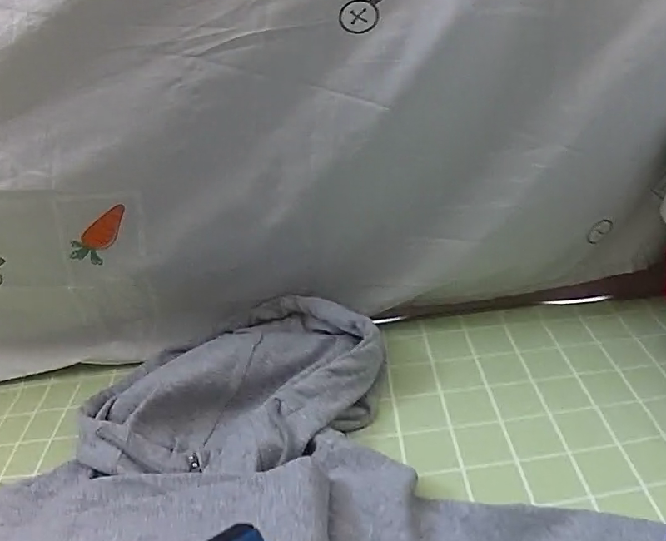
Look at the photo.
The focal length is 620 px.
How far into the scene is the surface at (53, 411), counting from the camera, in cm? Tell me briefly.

That's 53.3 cm.

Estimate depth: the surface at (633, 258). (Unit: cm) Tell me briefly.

The depth is 54.4 cm.

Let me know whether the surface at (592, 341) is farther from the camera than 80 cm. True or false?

False.

